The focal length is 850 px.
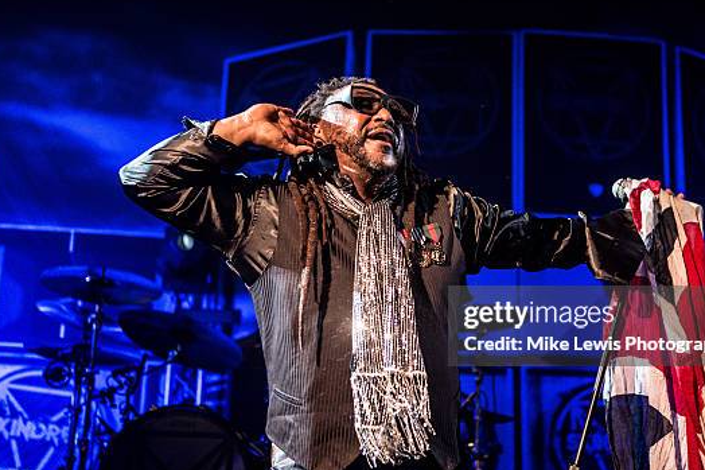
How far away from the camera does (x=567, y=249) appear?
236 centimetres

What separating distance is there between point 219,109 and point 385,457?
3.00 m

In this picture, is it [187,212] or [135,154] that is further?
[135,154]

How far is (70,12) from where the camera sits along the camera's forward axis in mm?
4452

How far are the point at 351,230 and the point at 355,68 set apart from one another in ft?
8.27

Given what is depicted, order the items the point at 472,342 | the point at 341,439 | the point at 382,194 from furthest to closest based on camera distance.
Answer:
the point at 472,342 → the point at 382,194 → the point at 341,439

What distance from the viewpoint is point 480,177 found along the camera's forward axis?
463 centimetres

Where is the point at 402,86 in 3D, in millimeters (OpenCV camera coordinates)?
(274, -803, 4615)

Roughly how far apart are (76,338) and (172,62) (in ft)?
4.95

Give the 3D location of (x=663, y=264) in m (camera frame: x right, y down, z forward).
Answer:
(0.86, 0.08, 2.33)

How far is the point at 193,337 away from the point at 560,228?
2.13 m

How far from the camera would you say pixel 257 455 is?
3904 mm

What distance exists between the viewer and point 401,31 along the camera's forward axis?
181 inches

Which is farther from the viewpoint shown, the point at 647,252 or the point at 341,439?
the point at 647,252

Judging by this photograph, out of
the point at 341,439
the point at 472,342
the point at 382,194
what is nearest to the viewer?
the point at 341,439

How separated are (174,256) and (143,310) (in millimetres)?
532

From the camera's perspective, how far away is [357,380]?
194cm

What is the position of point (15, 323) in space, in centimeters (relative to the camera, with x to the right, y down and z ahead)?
(-168, 44, 428)

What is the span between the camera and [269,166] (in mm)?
4665

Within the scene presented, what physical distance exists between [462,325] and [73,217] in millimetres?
2037

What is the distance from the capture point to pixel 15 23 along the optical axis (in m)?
4.42

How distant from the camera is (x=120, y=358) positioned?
4364mm

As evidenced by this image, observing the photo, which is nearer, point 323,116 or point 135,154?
point 323,116
